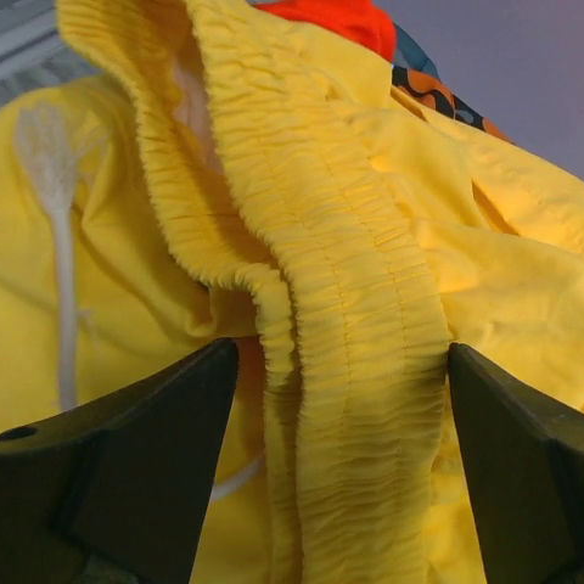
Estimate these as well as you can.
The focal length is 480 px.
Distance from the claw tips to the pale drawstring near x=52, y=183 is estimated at 0.11 m.
